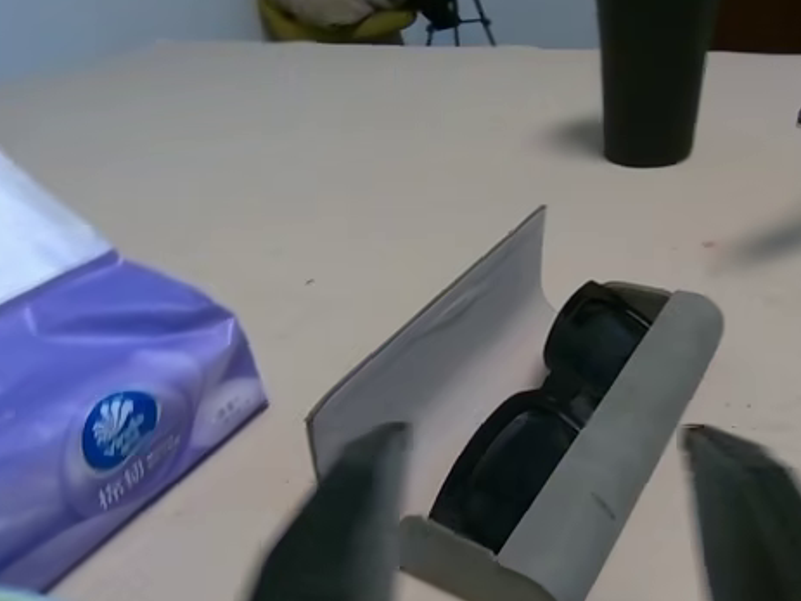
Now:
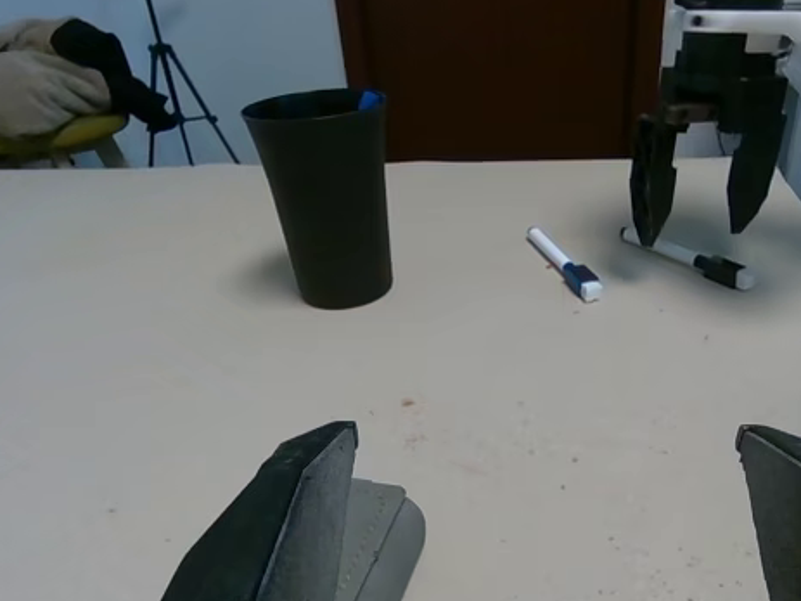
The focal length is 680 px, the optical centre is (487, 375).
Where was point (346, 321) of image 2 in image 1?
[646, 178]
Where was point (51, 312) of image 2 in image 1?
[387, 151]
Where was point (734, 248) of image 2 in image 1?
out of view
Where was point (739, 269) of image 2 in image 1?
out of view
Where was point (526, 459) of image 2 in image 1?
out of view
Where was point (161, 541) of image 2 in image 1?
hidden
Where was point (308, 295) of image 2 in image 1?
[612, 152]
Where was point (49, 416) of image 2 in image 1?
[397, 221]
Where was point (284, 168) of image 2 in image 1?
[621, 22]
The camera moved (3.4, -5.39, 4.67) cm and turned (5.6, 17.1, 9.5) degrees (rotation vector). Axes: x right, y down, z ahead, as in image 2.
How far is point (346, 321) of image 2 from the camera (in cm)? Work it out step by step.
Same point in image 1: (646, 178)
Lens distortion: small
With the camera's turn undone = (646, 178) rotated by (-5.6, -17.1, -9.5) degrees = (412, 245)
Disparity in y = 245 − 321 = -76 px
Pixels from centre = 245 − 375 = -130 px
Depth = (focal length × move down − pixels from centre × move ahead) ÷ disparity = (680 × (-5.39) − (-130) × 4.67) ÷ (-76) = (-3665.2 − (-607.1)) ÷ (-76) = -3058.1 ÷ (-76) = 40.2 cm
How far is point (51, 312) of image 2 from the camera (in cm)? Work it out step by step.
Same point in image 1: (387, 151)
Lens distortion: too large to triangulate
Estimated depth ≈ 43.4 cm
